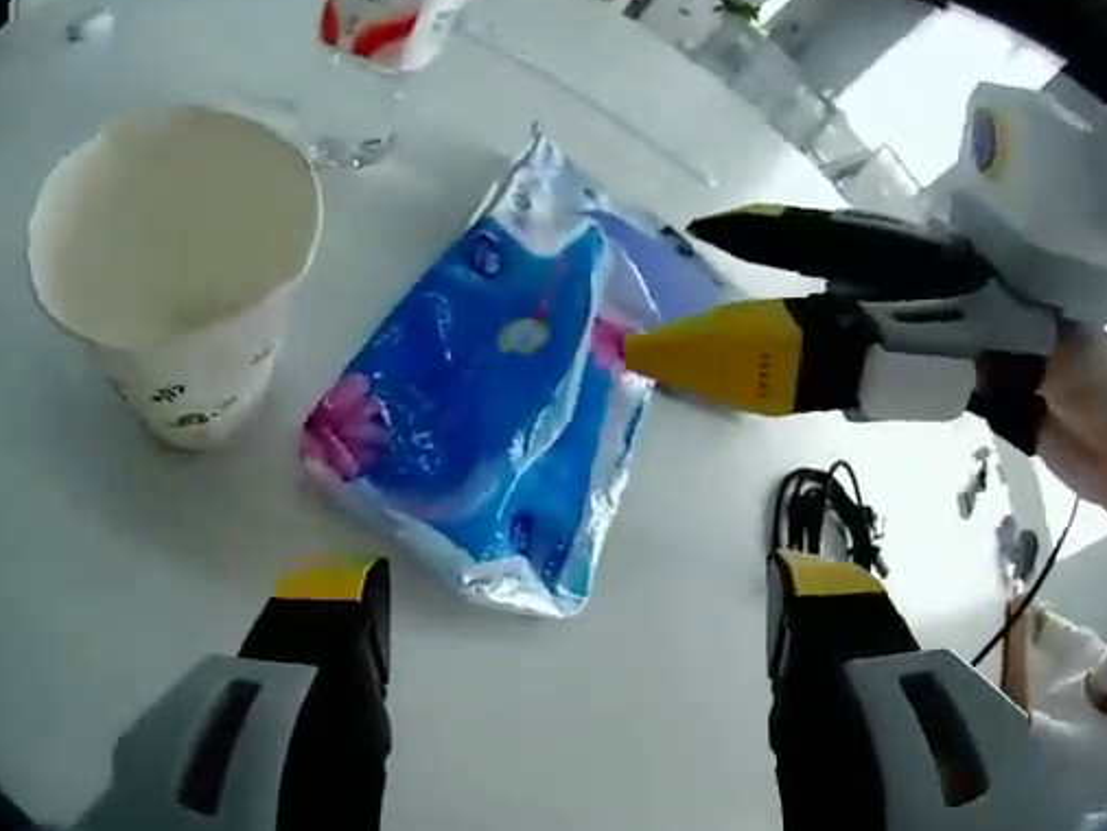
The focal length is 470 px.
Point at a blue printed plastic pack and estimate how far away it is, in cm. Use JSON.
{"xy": [480, 427], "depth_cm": 13.9}
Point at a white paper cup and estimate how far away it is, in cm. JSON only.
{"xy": [178, 226], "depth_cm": 7.3}
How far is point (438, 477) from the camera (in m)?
0.128
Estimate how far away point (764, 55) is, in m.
1.500
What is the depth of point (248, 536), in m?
0.108
